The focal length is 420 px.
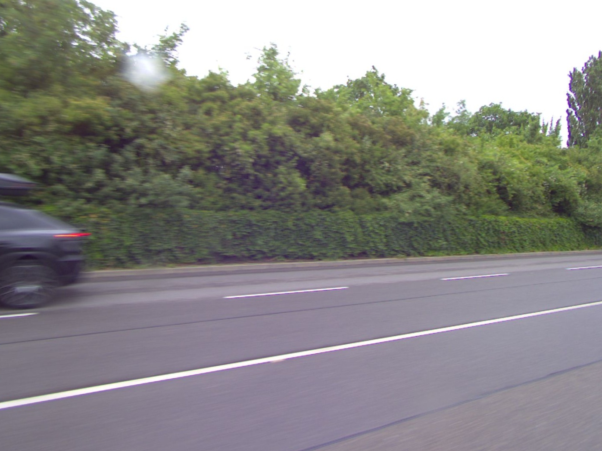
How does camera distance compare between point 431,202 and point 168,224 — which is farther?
point 431,202

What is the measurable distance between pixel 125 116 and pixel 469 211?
14156 millimetres

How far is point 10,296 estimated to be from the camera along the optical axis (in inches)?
269

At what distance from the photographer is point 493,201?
1997cm

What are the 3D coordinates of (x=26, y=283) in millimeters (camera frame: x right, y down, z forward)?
(-4297, 877, 6391)

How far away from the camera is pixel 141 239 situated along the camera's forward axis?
10.6 metres

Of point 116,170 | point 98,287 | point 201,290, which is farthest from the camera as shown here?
point 116,170

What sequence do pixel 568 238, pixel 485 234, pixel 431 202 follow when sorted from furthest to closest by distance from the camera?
pixel 568 238 → pixel 485 234 → pixel 431 202

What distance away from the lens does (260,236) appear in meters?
12.4

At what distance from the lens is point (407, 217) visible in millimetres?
15968

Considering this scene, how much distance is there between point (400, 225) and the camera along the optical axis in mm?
15848

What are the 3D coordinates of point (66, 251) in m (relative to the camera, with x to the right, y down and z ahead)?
(-3.77, 0.40, 6.57)

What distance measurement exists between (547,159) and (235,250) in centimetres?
1827

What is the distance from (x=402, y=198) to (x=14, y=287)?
13120 millimetres

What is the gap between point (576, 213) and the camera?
22768 millimetres

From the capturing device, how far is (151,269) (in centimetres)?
1020

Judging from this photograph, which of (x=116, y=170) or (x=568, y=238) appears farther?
(x=568, y=238)

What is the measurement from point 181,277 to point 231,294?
2.12 metres

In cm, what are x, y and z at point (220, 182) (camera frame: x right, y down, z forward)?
(-236, -121, 1231)

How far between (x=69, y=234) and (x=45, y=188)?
3.09 ft

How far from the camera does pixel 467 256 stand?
52.7 feet

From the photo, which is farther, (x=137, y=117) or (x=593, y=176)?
(x=593, y=176)

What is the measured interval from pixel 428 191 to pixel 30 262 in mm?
13634
